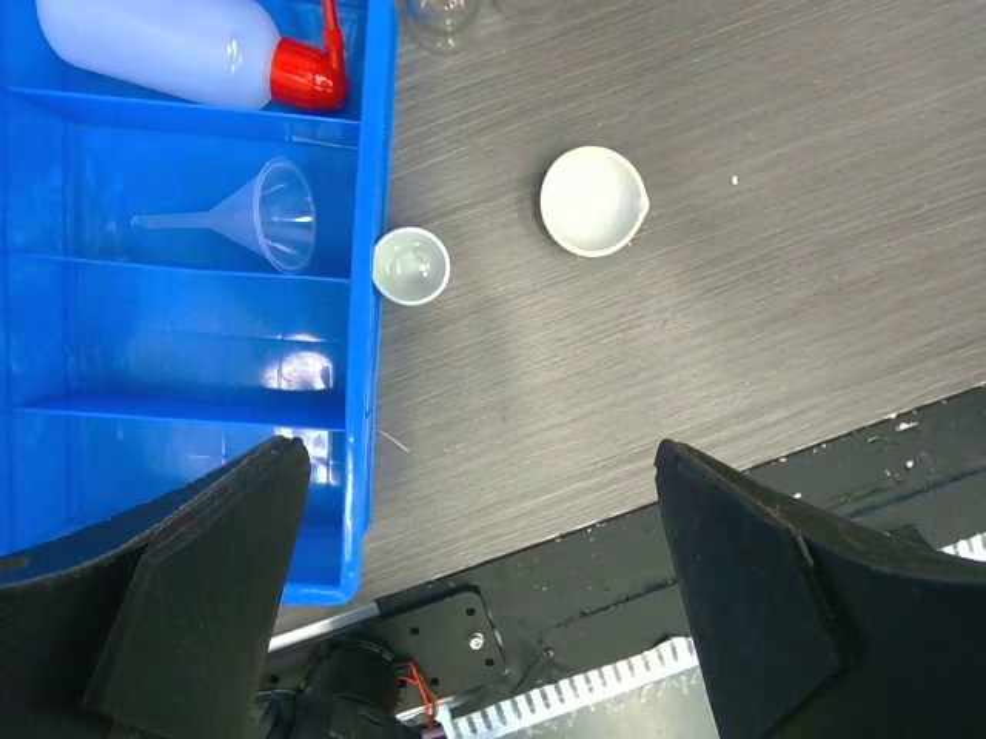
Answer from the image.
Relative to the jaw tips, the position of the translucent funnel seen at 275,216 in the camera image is higher.
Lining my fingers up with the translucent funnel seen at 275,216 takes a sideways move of 4.8 in left.
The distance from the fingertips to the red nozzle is 10.6 in.
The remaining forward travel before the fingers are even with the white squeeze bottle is 9.7 in.
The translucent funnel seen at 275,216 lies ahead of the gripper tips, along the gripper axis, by 8.4 in.
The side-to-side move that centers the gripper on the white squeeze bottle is 5.5 in left.
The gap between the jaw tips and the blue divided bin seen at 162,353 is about 12.1 in.
